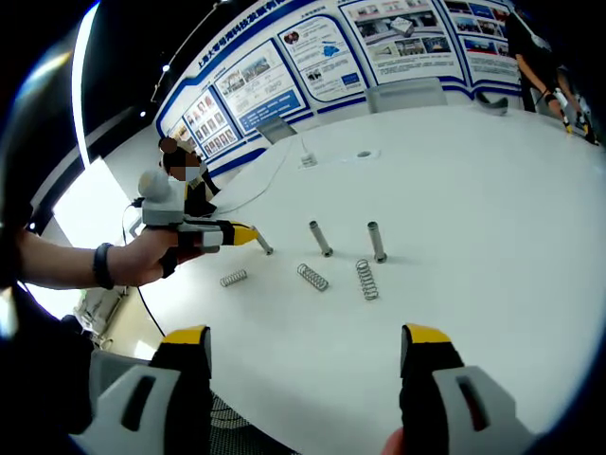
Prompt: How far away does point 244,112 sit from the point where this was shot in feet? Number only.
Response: 7.6

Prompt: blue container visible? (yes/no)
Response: no

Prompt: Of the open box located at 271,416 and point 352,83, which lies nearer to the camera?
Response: open box not found

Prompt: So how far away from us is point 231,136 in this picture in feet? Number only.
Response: 8.9

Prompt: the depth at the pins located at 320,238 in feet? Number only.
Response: 0.9

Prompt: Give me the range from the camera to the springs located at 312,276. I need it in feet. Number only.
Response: 0.8

